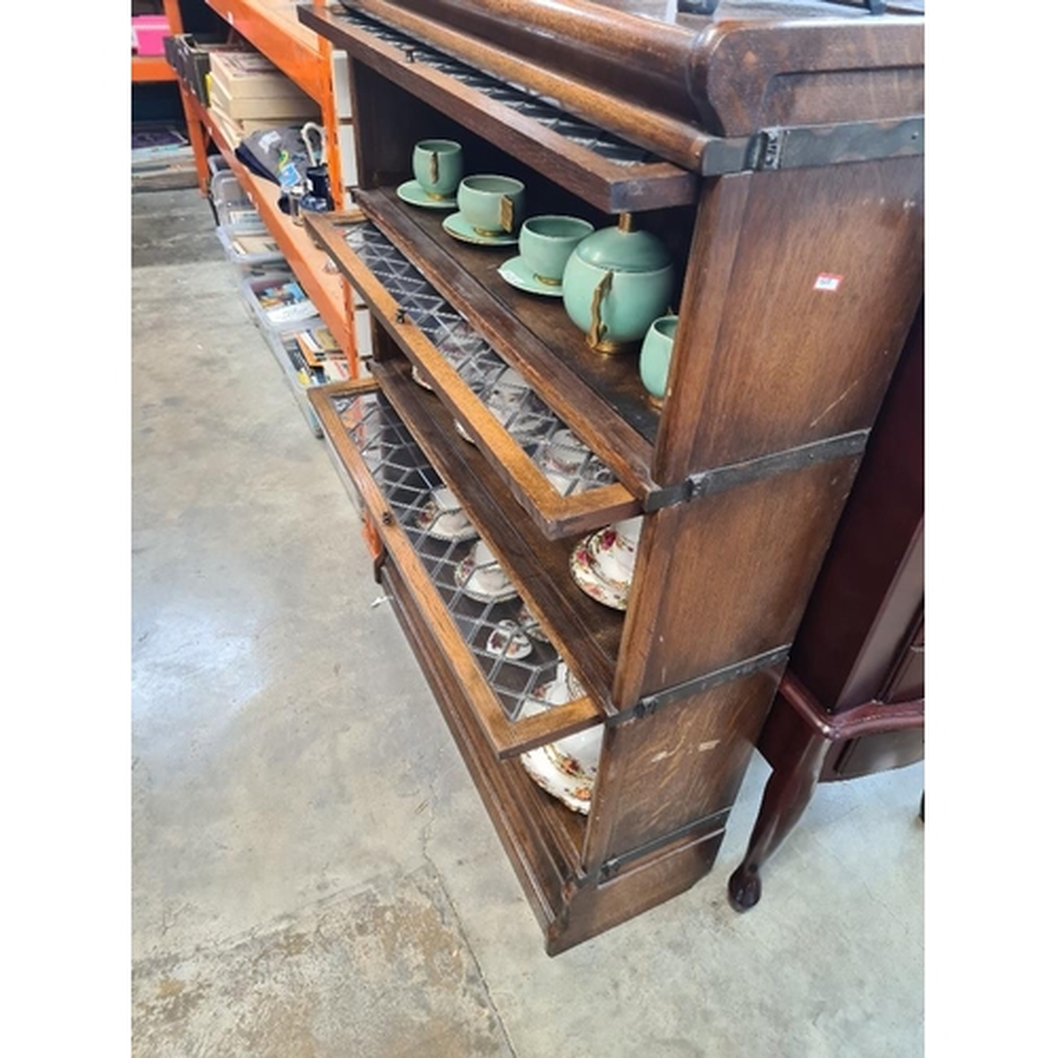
<question>Does the green teapot surpass 0.4 feet in width? (Y/N)</question>
<answer>Y</answer>
<question>I'd like to know which is nearer the camera: the green saucer at (x=475, y=235) or the green teacup at (x=657, y=358). Tell me briefly.</question>
<answer>The green teacup, I think.</answer>
